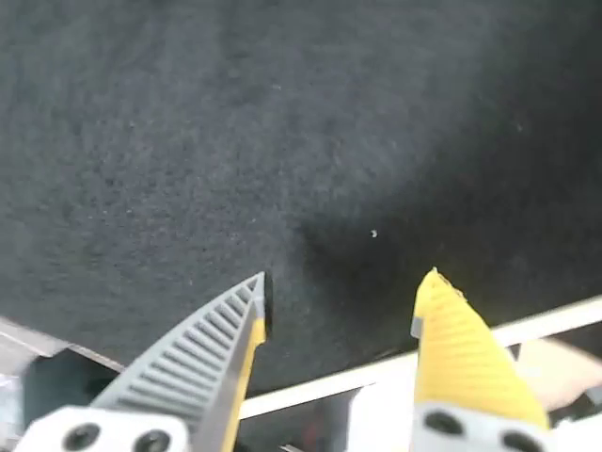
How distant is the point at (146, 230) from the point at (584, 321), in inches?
It's about 5.9 in.
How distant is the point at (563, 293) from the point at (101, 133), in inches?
It's about 6.4 in.
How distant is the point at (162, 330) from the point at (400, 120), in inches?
It's about 4.6 in.
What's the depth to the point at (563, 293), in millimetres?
Looks like 143 mm.
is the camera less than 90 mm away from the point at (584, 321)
no
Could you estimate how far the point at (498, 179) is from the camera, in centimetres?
About 13.2 cm from the camera.
